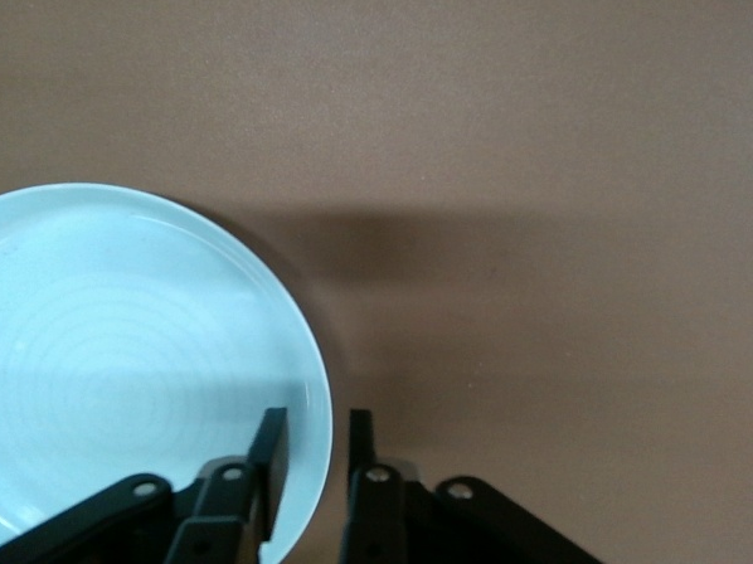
Do we move right or left to line up with the plate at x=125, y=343?
Left
How far ahead of your fingertips is the plate, counting only the way the gripper faces, in centimetres? No need to be exact.
4 cm
How much do I need to move up or down, in my own frame, to center the gripper on the plate, in centimetres? No need to be exact.
Up 2 cm
